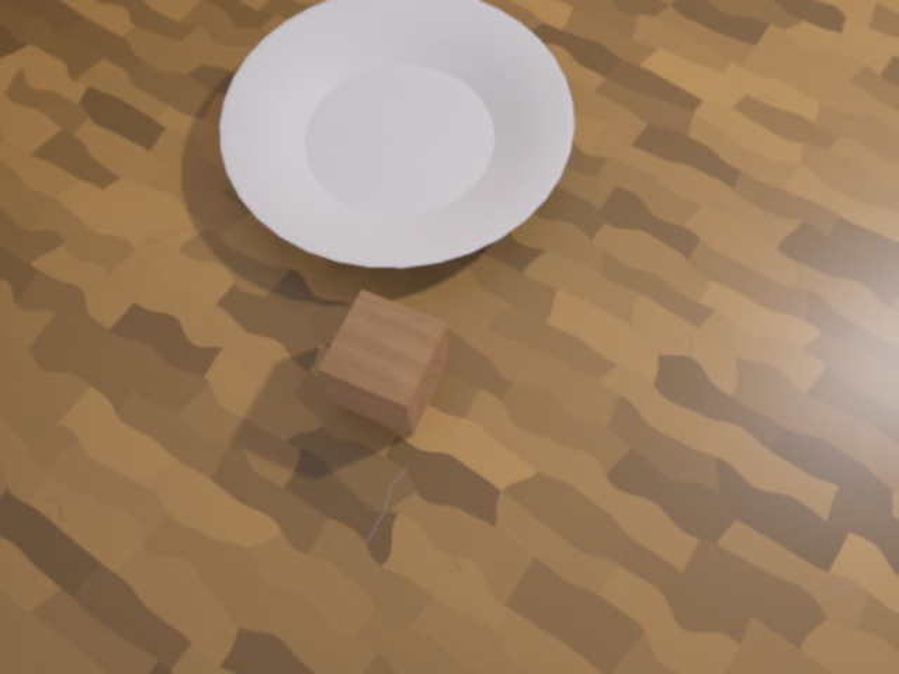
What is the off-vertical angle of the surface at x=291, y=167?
around 62°
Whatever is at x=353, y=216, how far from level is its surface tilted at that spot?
around 27°
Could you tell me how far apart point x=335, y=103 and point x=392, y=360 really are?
around 149mm
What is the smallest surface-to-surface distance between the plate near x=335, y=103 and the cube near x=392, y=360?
around 18mm
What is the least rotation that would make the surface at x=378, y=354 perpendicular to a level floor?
around 90°
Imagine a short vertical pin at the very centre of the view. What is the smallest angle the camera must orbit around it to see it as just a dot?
around 24°
